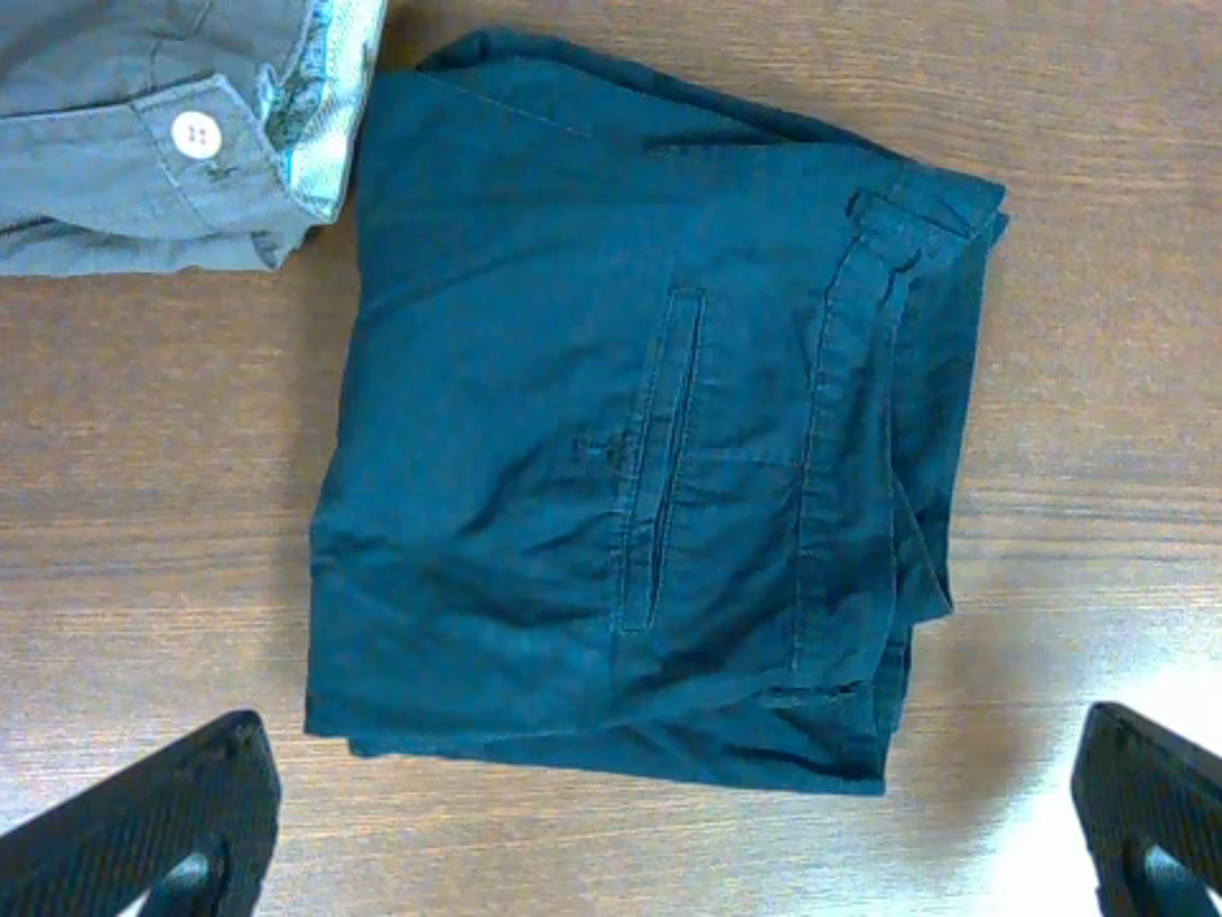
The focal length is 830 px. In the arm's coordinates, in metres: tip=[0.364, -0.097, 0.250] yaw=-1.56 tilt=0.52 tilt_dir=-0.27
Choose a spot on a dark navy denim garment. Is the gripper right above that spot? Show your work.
Dark navy denim garment: at (632, 523)
Spot straight below the gripper: (585, 571)
Gap right in the image ≈ 0.018 m
Gap up in the image ≈ 0.019 m
Image right, in the arm's axes = (cos(yaw), sin(yaw)) = (cos(-1.56), sin(-1.56)) = (0.011, -1.000)
Image up, in the arm's axes = (-sin(yaw), cos(yaw)) = (1.000, 0.011)
Move = gap right × image right + gap up × image up = 0.018 × (0.011, -1.000) + 0.019 × (1.000, 0.011) = (0.019, -0.018) m
Target = tip + move = (0.364, -0.097) + (0.019, -0.018) = (0.383, -0.115) m
Distance to move = √(0.019² + (-0.018)²) = 0.026 m
Lined up (within 0.02 m)? 0.026 ≥ 0.02, so no
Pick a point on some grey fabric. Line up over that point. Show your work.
Grey fabric: at (31, 179)
Spot straight below the gripper: (585, 571)
Gap right in the image ≈ -0.190 m
Gap up in the image ≈ 0.132 m
Image right, in the arm's axes = (cos(yaw), sin(yaw)) = (cos(-1.56), sin(-1.56)) = (0.011, -1.000)
Image up, in the arm's axes = (-sin(yaw), cos(yaw)) = (1.000, 0.011)
Move = gap right × image right + gap up × image up = -0.190 × (0.011, -1.000) + 0.132 × (1.000, 0.011) = (0.130, 0.191) m
Target = tip + move = (0.364, -0.097) + (0.130, 0.191) = (0.494, 0.094) m
Distance to move = √(0.130² + 0.191²) = 0.231 m
Already lined up (within 0.02 m)? 0.231 ≥ 0.02, so no
